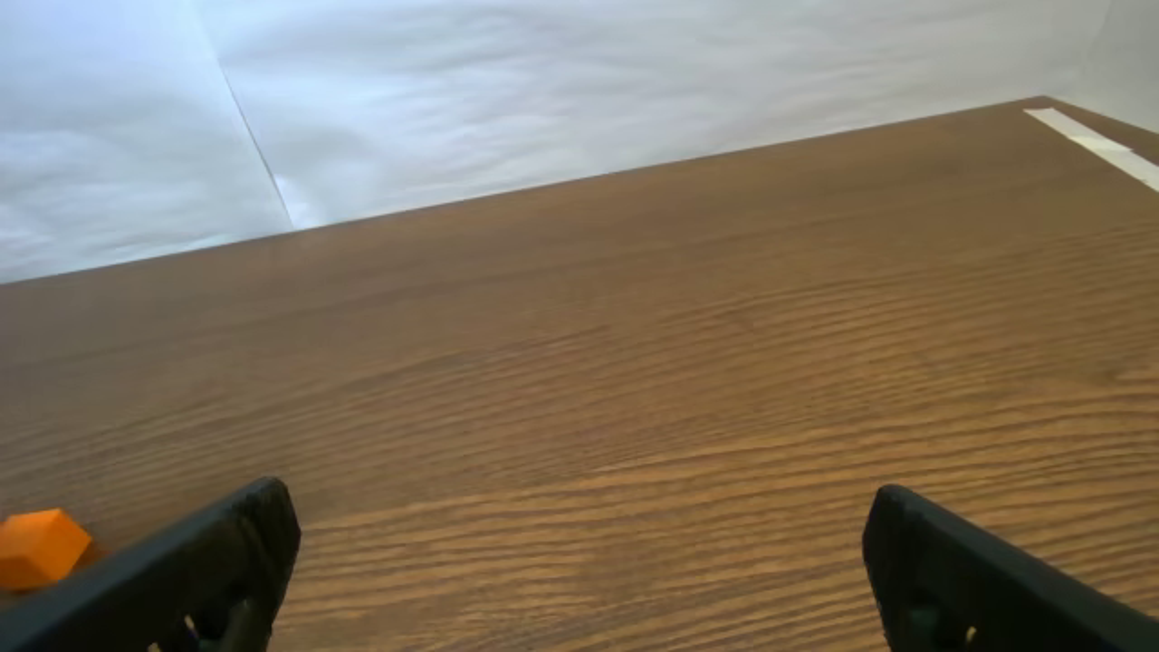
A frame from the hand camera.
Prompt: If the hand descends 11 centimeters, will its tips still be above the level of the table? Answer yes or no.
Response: yes

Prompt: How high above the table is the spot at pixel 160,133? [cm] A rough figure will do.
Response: approximately 12 centimeters

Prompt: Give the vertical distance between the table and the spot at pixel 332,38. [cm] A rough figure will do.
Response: approximately 17 centimeters

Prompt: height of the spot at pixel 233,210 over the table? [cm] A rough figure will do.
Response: approximately 3 centimeters

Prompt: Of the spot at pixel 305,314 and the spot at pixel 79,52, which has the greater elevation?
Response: the spot at pixel 79,52

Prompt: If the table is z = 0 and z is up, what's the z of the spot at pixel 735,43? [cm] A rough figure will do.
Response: approximately 11 centimeters

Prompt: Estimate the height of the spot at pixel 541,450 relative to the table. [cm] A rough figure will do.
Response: approximately 0 centimeters

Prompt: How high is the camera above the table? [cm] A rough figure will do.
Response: approximately 24 centimeters

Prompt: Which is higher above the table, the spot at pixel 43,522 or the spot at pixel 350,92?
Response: the spot at pixel 350,92

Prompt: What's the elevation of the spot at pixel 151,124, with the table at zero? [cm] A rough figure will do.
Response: approximately 13 centimeters

